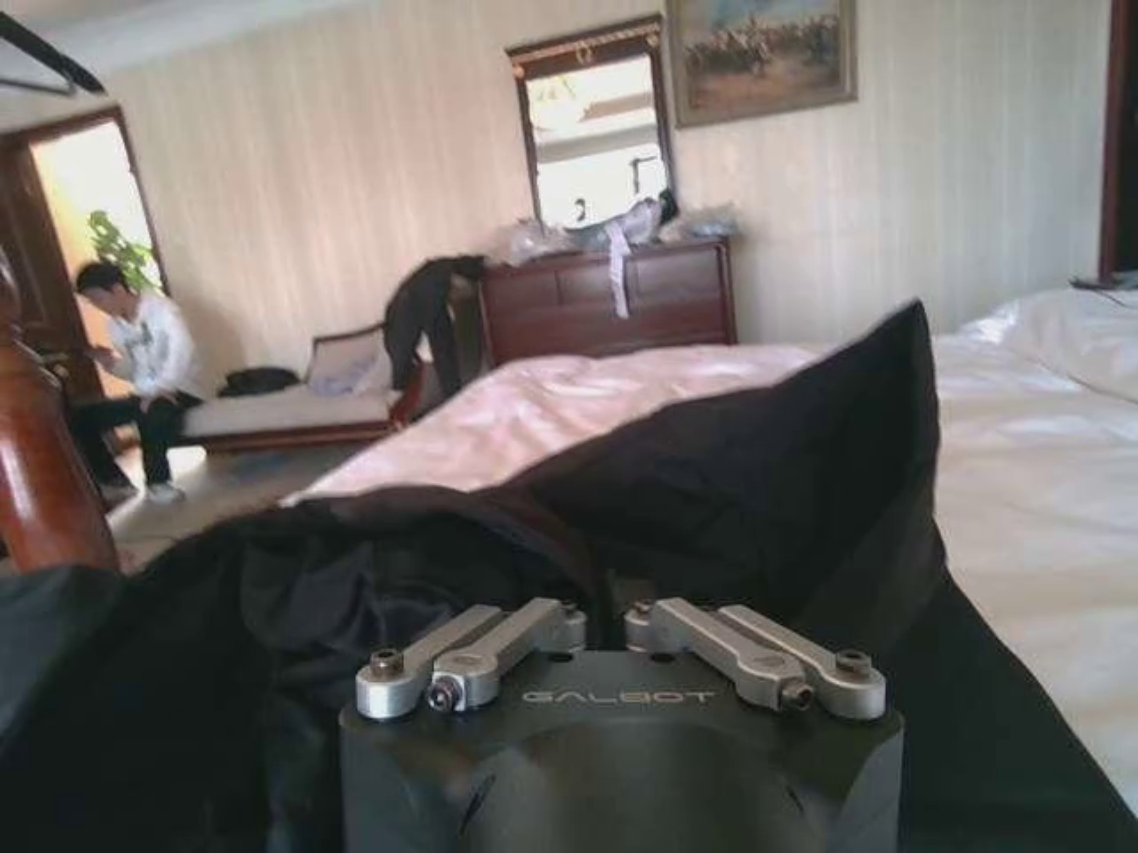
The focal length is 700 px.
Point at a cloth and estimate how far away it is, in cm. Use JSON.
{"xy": [155, 347], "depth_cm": 356.1}
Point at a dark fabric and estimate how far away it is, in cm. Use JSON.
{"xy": [160, 425], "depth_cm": 346.5}
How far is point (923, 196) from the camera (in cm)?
315.8
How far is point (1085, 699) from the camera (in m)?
0.36
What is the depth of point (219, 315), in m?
4.21
